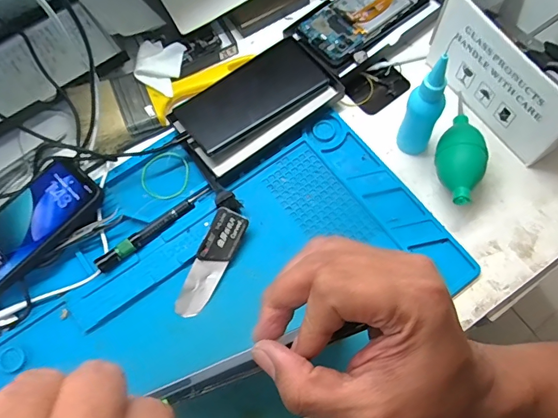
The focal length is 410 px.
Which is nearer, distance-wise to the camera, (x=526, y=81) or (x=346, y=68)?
(x=526, y=81)

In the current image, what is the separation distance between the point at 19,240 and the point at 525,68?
500mm

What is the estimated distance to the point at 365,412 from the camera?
18.1 cm

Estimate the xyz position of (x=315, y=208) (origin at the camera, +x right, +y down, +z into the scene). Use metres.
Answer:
(0.040, 0.001, 0.435)

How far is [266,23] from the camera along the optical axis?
555 millimetres

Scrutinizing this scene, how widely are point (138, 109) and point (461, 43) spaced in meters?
0.35

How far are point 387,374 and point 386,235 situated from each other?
240 mm

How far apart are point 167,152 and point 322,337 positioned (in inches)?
13.22

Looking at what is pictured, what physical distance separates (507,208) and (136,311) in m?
0.39

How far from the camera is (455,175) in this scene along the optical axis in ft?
1.29

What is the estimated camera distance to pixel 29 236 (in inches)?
16.36

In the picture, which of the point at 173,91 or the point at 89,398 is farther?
the point at 173,91

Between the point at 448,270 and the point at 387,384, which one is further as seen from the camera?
the point at 448,270

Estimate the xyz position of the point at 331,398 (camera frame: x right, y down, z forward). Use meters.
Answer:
(0.024, 0.088, 0.181)

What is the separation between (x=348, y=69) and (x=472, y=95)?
14.0 cm

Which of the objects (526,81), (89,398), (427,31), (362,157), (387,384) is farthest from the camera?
(427,31)

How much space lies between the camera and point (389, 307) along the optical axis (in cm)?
17.7

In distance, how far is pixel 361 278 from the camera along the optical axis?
18.3cm

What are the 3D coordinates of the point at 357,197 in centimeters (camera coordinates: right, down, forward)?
(8.4, -1.0, 43.1)

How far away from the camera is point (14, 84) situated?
0.50m

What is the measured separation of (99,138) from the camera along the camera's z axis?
46.1cm

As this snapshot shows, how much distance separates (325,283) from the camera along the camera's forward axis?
0.597 feet

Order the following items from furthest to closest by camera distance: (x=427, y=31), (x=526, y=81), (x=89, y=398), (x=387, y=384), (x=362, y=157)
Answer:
(x=427, y=31) → (x=362, y=157) → (x=526, y=81) → (x=387, y=384) → (x=89, y=398)
